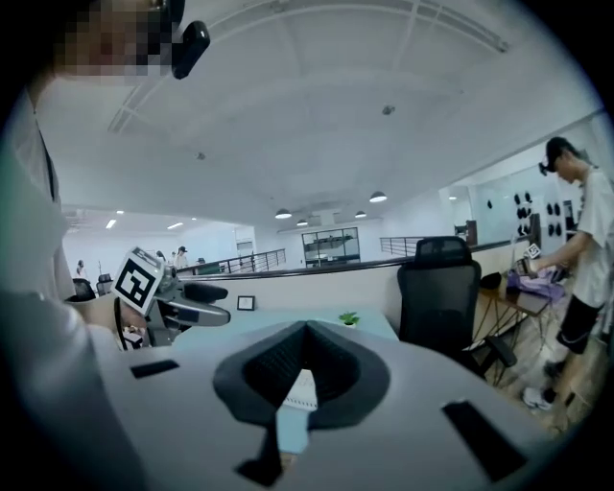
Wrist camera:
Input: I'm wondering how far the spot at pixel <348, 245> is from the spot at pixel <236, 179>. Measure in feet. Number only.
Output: 21.0
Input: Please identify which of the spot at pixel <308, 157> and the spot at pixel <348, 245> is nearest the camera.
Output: spot at pixel <308, 157>
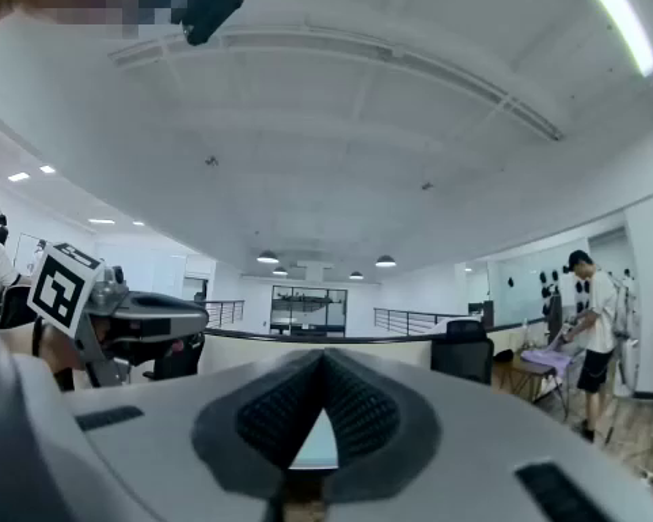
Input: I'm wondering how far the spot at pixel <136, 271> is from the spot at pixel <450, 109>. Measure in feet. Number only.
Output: 28.2
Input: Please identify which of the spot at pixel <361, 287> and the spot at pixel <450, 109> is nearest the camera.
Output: spot at pixel <450, 109>
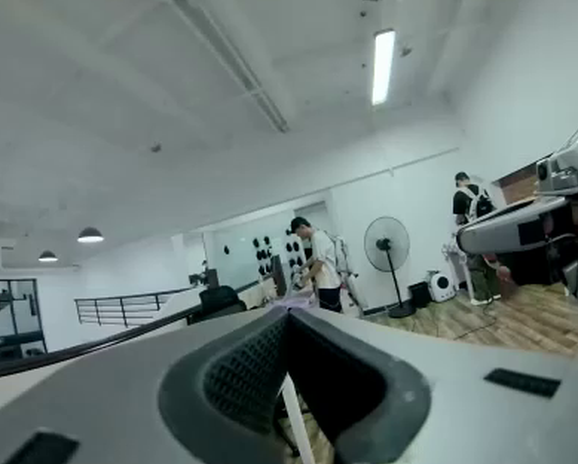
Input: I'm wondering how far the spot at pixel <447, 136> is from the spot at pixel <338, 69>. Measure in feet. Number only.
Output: 7.0
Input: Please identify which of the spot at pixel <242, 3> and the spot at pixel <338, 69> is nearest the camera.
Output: spot at pixel <242, 3>
